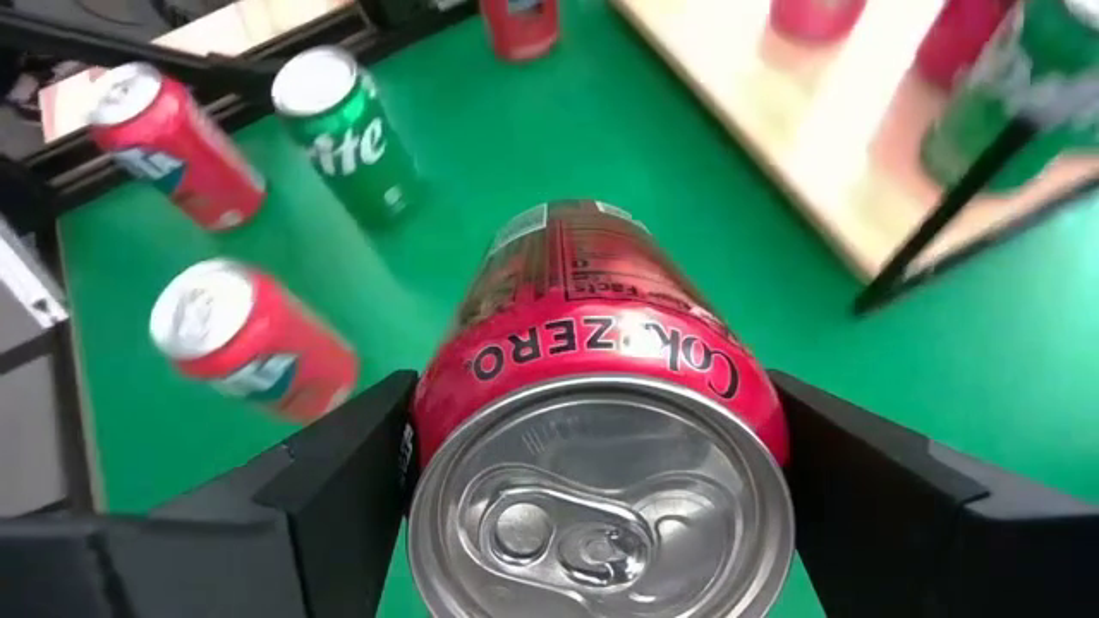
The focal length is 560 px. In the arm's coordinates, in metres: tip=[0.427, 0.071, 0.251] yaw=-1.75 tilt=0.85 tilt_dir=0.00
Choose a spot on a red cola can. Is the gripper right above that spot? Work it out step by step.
Red cola can: at (601, 505)
Where the gripper would land: (598, 398)
Gap right in the image ≈ 0.002 m
Gap up in the image ≈ -0.023 m
Image right, in the arm's axes = (cos(yaw), sin(yaw)) = (cos(-1.75), sin(-1.75)) = (-0.178, -0.984)
Image up, in the arm's axes = (-sin(yaw), cos(yaw)) = (0.984, -0.178)
Move = gap right · image right + gap up · image up = 0.002 · (-0.178, -0.984) + (-0.023) · (0.984, -0.178) = (-0.023, 0.002) m
Goal = tip + move = (0.427, 0.071) + (-0.023, 0.002) = (0.404, 0.073) m
Distance to move = √((-0.023)² + 0.002²) = 0.023 m
Lined up (within 0.02 m)? 0.023 ≥ 0.02, so no
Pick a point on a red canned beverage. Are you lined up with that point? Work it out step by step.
Red canned beverage: at (155, 129)
Where the gripper would land: (598, 398)
Gap right in the image ≈ -0.295 m
Gap up in the image ≈ 0.234 m
Image right, in the arm's axes = (cos(yaw), sin(yaw)) = (cos(-1.75), sin(-1.75)) = (-0.178, -0.984)
Image up, in the arm's axes = (-sin(yaw), cos(yaw)) = (0.984, -0.178)
Move = gap right · image right + gap up · image up = -0.295 · (-0.178, -0.984) + 0.234 · (0.984, -0.178) = (0.283, 0.249) m
Goal = tip + move = (0.427, 0.071) + (0.283, 0.249) = (0.710, 0.320) m
Distance to move = √(0.283² + 0.249²) = 0.377 m
Lined up (within 0.02 m)? 0.377 ≥ 0.02, so no
